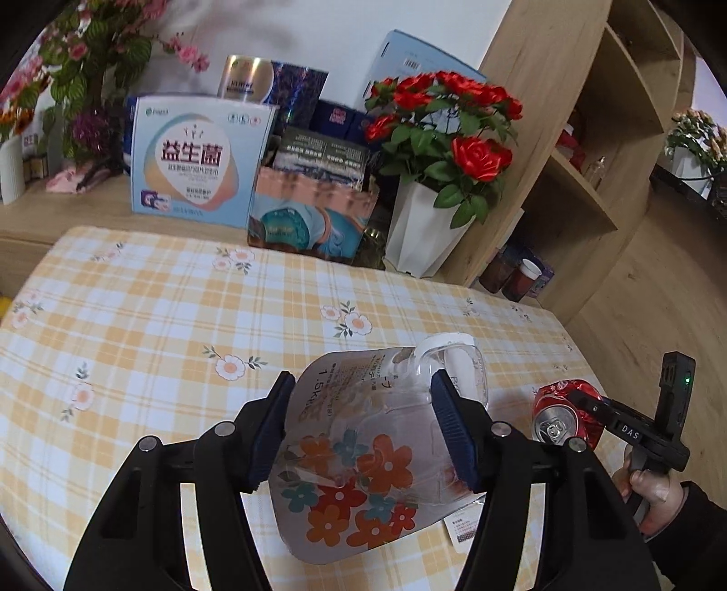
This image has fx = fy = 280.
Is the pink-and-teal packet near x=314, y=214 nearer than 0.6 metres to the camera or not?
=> yes
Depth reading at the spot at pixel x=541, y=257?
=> 0.787 metres
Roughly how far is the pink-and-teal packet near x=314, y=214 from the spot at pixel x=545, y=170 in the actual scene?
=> 0.667 metres
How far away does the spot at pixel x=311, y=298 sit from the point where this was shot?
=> 0.377 metres
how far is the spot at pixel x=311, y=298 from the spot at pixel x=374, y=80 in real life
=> 0.527 metres
